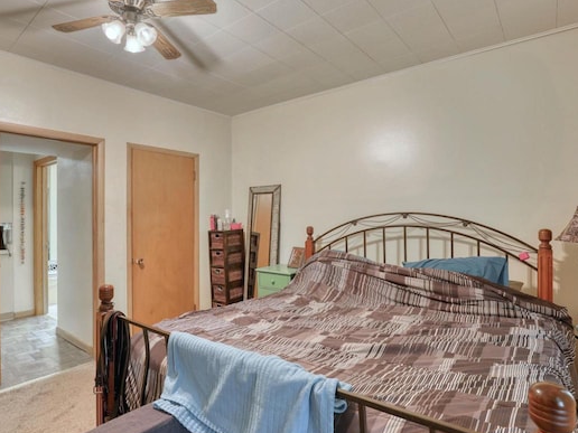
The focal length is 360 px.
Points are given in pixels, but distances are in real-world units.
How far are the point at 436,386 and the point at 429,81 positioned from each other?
2575 millimetres

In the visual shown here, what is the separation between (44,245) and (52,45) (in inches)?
133

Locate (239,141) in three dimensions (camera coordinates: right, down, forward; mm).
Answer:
(-624, -927, 4461)

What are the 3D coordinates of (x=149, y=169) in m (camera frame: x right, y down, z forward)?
(-1.43, -0.48, 3.64)

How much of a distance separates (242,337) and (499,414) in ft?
3.61

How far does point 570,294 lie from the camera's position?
2551 millimetres

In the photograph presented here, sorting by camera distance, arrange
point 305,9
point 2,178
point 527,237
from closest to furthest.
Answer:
1. point 305,9
2. point 527,237
3. point 2,178

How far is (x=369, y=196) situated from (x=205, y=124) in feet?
6.85

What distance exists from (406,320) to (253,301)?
1.01 m

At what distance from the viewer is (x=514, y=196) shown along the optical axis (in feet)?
9.02

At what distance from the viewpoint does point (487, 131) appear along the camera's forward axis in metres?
2.86

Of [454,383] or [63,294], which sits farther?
[63,294]

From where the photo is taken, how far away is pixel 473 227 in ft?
9.55

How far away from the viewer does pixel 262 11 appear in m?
2.28

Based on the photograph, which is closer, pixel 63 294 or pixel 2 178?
pixel 63 294

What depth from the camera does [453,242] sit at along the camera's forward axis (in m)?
2.98

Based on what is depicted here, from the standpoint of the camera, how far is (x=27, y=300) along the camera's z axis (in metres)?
4.85

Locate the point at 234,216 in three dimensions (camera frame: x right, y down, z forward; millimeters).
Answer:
(-686, 2, 4492)

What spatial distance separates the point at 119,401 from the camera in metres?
1.72

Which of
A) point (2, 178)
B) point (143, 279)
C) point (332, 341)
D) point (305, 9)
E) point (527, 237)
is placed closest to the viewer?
point (332, 341)

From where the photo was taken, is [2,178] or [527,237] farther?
[2,178]

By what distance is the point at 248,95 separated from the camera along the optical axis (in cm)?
379

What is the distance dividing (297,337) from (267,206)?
243cm
